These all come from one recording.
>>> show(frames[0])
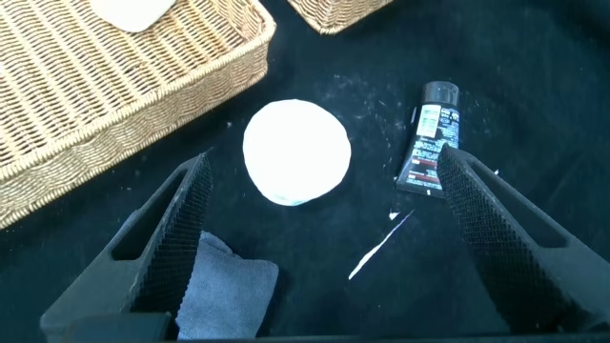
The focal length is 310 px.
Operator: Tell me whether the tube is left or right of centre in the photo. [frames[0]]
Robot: right
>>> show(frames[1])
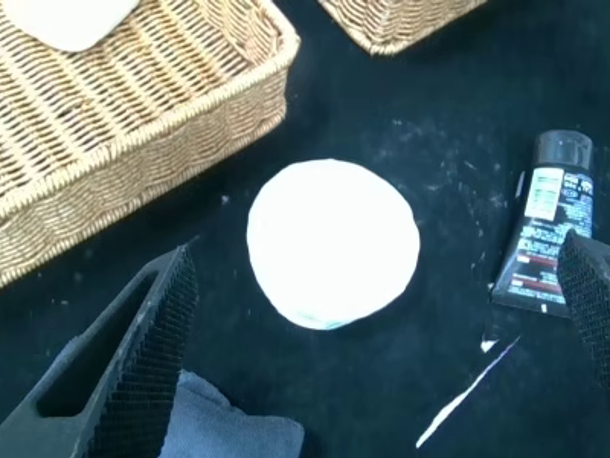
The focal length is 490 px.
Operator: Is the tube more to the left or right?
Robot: right
